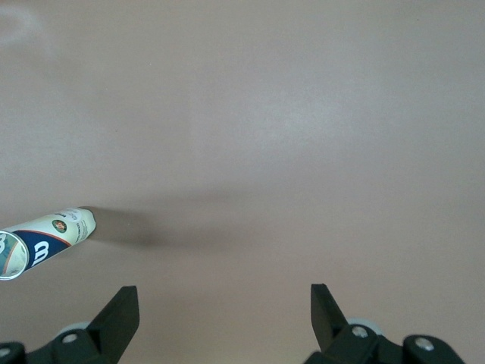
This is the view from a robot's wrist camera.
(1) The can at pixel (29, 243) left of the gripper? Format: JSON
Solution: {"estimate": true}
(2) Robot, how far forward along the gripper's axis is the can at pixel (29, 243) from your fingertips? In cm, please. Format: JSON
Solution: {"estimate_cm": 27.9}
